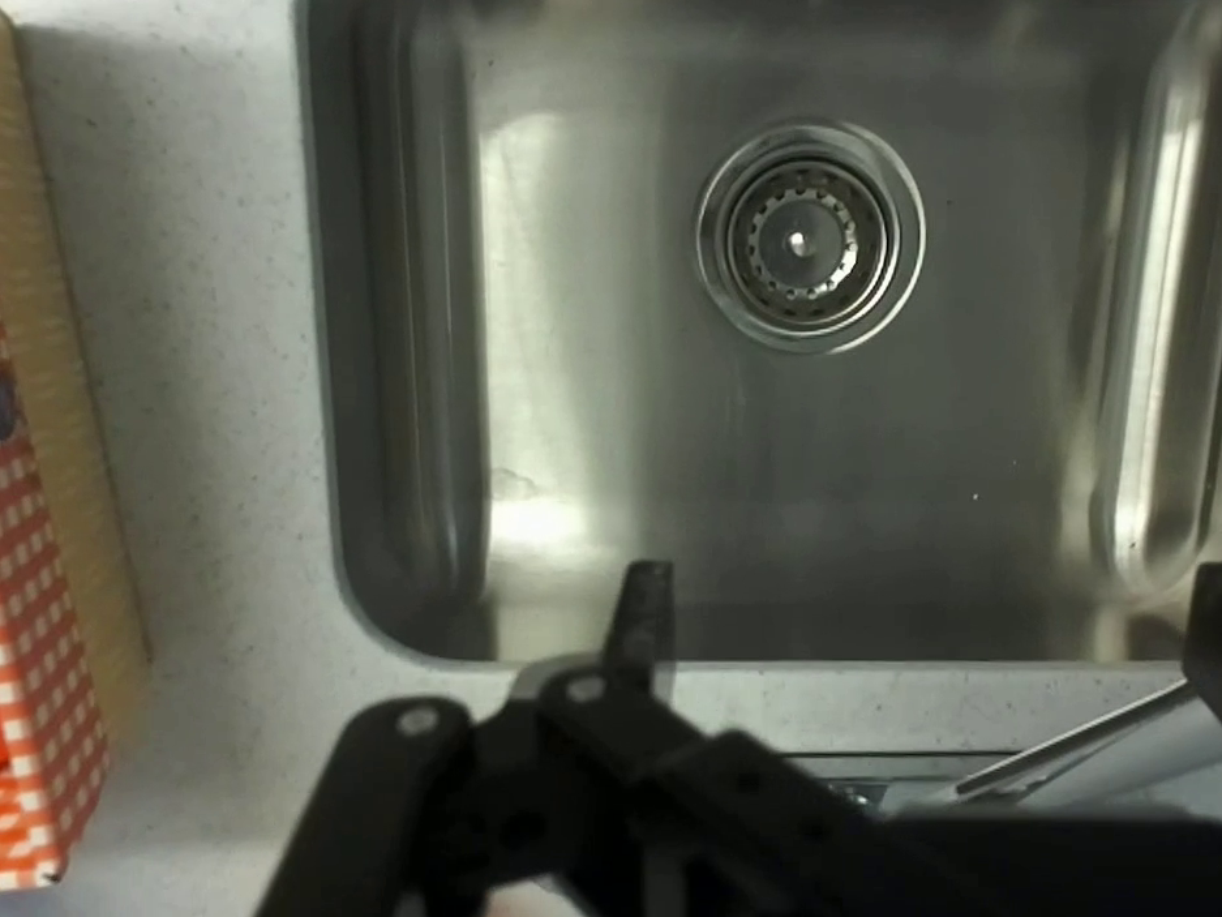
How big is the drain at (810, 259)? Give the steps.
Real size ≈ 11.4 cm
Edges: (810, 124), (810, 352)
Size in pixels = 352 - 124 = 228 px
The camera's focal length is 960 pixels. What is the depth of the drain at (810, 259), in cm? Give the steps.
Distance from the camera = focal length × real size / size in pixels = 960 × 11.4 / 228 = 48.0 cm
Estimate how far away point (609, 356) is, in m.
0.493
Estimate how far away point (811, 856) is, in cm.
8.2
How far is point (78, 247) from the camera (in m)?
0.319
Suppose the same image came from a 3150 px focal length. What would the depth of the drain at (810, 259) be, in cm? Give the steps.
Distance from the camera = focal length × real size / size in pixels = 3150 × 11.4 / 228 = 157.5 cm
